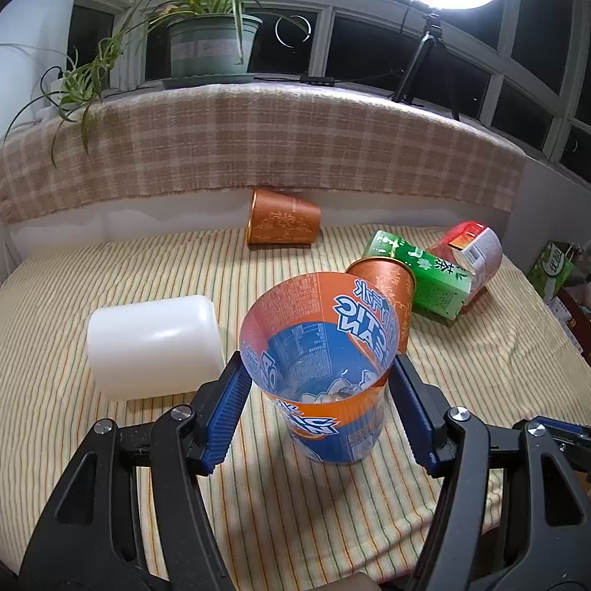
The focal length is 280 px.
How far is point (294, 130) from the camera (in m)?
0.294
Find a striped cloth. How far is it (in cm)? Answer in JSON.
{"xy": [295, 522], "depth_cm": 13.6}
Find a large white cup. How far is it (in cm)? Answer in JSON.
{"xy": [162, 348], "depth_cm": 15.4}
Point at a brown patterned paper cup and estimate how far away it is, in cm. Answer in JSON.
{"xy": [277, 218], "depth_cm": 31.1}
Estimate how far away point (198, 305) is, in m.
0.178
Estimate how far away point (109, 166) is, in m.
0.252
